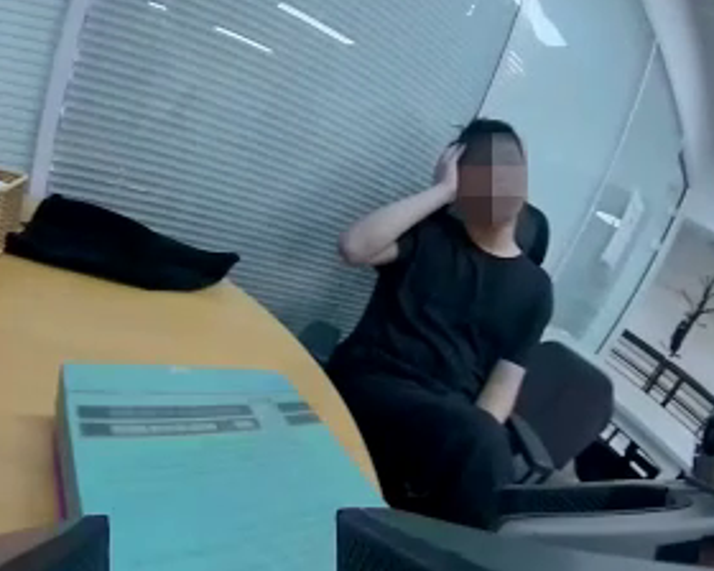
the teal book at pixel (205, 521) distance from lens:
14.0 cm.
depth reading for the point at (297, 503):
17.8 cm.
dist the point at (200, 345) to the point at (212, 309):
10.5 cm.
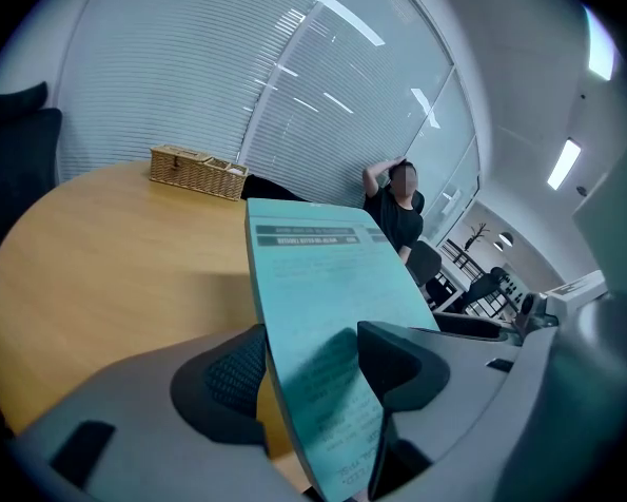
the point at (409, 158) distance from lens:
108.1 cm.
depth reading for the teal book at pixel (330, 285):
11.4 cm.
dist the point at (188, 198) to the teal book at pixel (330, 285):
44.9 cm.
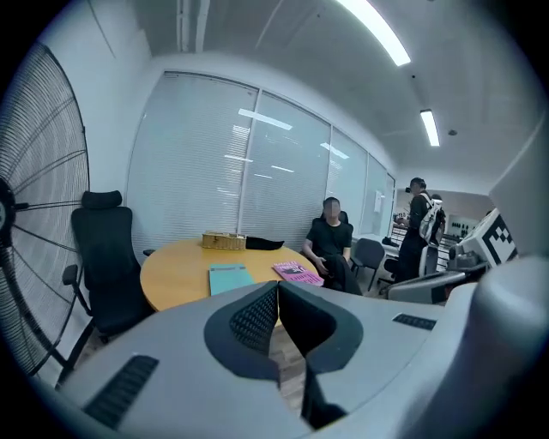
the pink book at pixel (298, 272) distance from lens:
61.8 cm.
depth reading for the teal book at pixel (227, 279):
47.4 cm.
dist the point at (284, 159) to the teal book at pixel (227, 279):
123.6 cm.
